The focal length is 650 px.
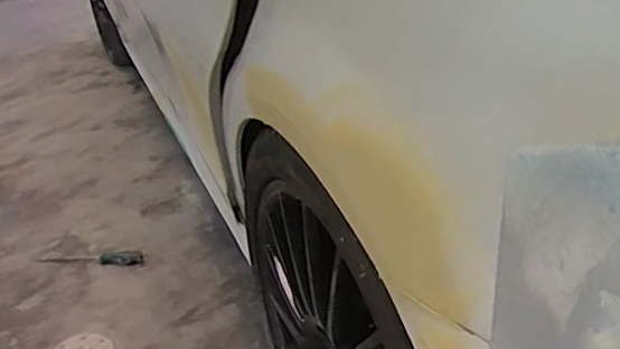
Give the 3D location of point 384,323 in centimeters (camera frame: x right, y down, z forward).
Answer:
(6.6, 13.2, 57.0)

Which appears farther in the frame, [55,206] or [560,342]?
[55,206]

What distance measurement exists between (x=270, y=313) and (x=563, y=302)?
2.716 feet

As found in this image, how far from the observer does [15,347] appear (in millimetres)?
1397

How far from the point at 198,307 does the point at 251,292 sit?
12.0 centimetres

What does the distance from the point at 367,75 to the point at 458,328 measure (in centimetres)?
23.5

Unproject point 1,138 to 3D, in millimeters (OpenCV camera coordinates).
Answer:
(-1142, -135, 2392)

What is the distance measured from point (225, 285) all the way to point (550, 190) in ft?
4.220

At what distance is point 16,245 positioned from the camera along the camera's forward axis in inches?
68.59

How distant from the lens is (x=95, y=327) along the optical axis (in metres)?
1.403

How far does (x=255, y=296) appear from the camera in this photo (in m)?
1.434

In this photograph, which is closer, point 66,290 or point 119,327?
point 119,327

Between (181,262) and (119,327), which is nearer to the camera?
(119,327)

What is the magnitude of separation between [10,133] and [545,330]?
98.39 inches

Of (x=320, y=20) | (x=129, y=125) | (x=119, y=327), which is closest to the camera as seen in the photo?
(x=320, y=20)

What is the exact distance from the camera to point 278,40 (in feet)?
2.024

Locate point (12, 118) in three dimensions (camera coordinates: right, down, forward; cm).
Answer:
(-119.4, -22.7, 259.6)

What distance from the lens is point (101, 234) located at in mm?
1682

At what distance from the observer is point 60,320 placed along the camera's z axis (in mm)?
1447

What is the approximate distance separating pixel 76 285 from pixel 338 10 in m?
1.219

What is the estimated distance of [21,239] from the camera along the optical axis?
1.761m

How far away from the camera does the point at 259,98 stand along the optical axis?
0.682 meters

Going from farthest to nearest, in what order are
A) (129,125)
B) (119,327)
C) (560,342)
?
(129,125), (119,327), (560,342)
